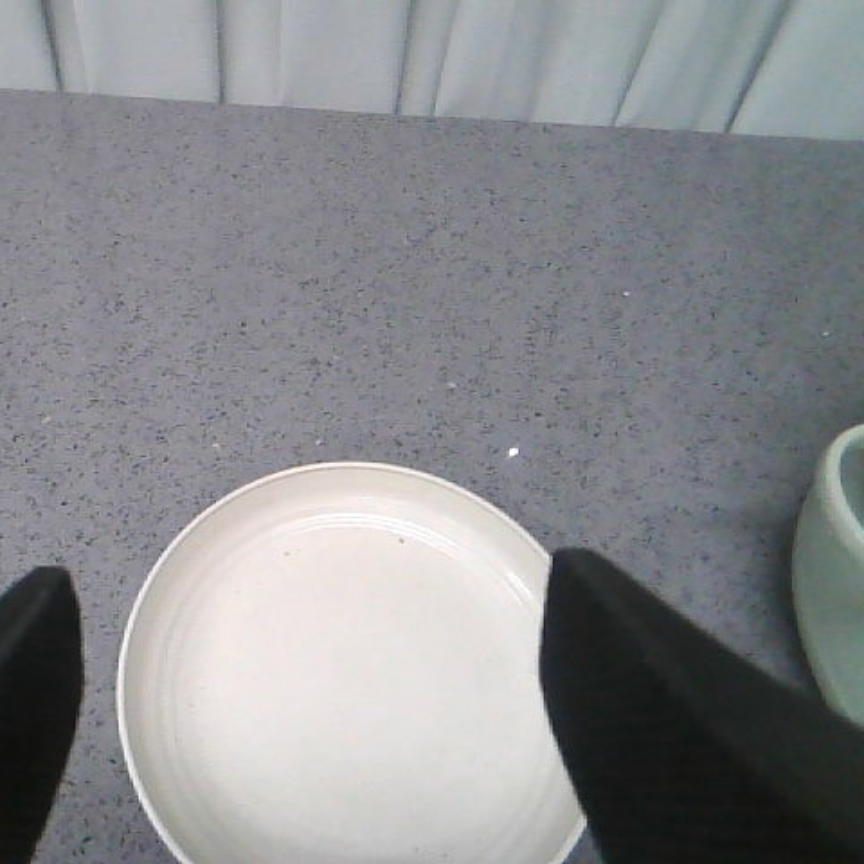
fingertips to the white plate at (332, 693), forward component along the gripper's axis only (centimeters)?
19.9
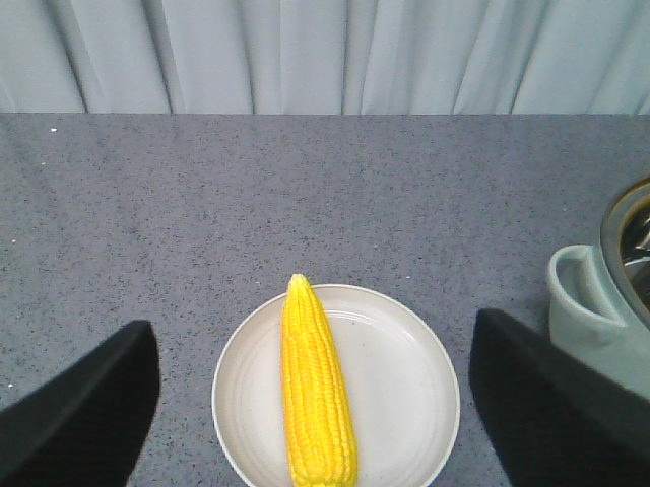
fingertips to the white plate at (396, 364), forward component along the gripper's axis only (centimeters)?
25.9
